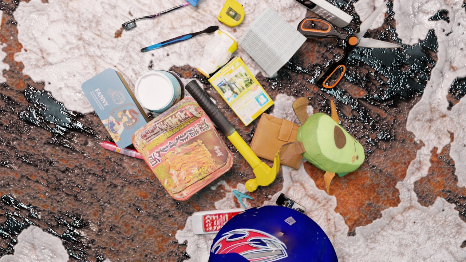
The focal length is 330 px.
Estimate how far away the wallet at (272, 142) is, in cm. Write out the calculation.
Edge pixels: (251, 141), (302, 157)
Real span ≈ 13.0 cm
Span in pixels = sqrt((302 - 251)^2 + (157 - 141)^2) = 53 px
Distance = focal length * real span / span in pixels = 330 * 13.0 / 53 = 80.9 cm
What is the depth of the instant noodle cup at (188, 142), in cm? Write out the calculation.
Edge pixels: (159, 114), (208, 184)
Real span ≈ 18.8 cm
Span in pixels = sqrt((208 - 159)^2 + (184 - 114)^2) = 85 px
Distance = focal length * real span / span in pixels = 330 * 18.8 / 85 = 73.0 cm
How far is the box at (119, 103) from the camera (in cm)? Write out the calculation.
Edge pixels: (90, 78), (131, 144)
Real span ≈ 17.7 cm
Span in pixels = sqrt((131 - 90)^2 + (144 - 78)^2) = 78 px
Distance = focal length * real span / span in pixels = 330 * 17.7 / 78 = 74.9 cm
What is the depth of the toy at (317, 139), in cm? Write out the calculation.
Edge pixels: (292, 106), (364, 154)
Real span ≈ 19.7 cm
Span in pixels = sqrt((364 - 292)^2 + (154 - 106)^2) = 87 px
Distance = focal length * real span / span in pixels = 330 * 19.7 / 87 = 74.7 cm
